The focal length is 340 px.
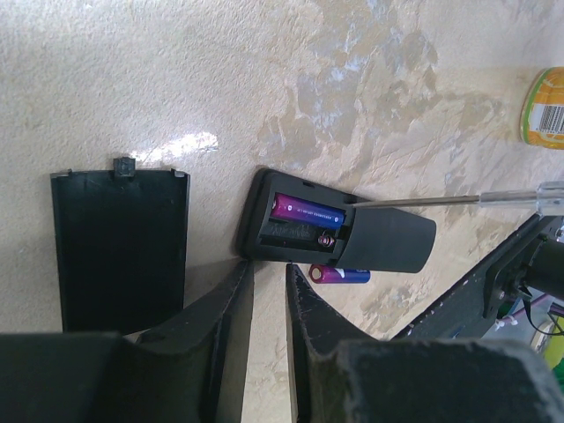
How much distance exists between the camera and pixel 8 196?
90 millimetres

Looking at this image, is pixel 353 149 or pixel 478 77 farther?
pixel 478 77

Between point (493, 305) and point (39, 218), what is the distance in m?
0.43

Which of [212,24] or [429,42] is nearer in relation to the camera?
[212,24]

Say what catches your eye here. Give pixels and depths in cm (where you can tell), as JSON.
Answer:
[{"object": "yellow-orange container", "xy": [546, 106], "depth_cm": 26.9}, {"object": "thin grey screwdriver", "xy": [441, 200]}, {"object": "black remote control", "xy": [389, 239], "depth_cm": 19.2}]

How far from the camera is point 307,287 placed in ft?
0.37

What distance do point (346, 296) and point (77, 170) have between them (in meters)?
0.16

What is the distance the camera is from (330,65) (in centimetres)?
14.3

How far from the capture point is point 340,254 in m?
0.17

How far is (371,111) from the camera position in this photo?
168mm

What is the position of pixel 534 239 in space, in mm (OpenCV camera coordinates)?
(292, 29, 402)

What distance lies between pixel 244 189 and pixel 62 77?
0.07 m

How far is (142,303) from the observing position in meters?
0.12

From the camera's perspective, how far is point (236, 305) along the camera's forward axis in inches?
4.40

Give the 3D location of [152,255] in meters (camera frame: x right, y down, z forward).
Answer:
(-0.045, 0.014, 0.115)

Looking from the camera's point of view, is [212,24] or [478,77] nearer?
[212,24]

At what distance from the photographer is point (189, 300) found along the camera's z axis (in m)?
0.14

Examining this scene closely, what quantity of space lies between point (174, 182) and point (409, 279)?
20.4 cm
